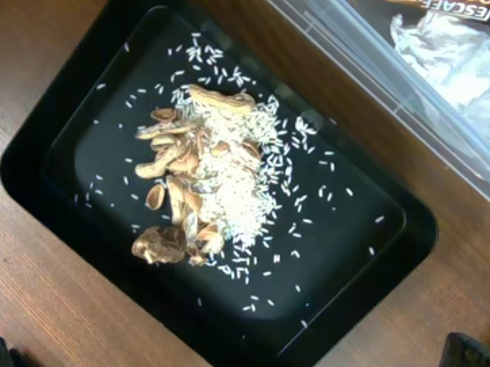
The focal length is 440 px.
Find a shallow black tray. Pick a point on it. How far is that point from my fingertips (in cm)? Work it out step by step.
Where the fingertips would meet: at (225, 360), depth ~ 9.5 cm
Shallow black tray: at (73, 146), depth ~ 34.7 cm
Ahead = object depth - fingertip depth = 34.7 - 9.5 = 25.2 cm
Right of the fingertips ~ -12.2 cm
Down from the fingertips ~ -7.9 cm
Straight-line distance = sqrt(ahead**2 + right**2 + down**2) = sqrt(25.2**2 + (-12.2)**2 + (-7.9)**2) = 29.1 cm
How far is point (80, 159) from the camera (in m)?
0.348
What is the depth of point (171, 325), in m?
0.331
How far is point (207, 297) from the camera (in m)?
0.357
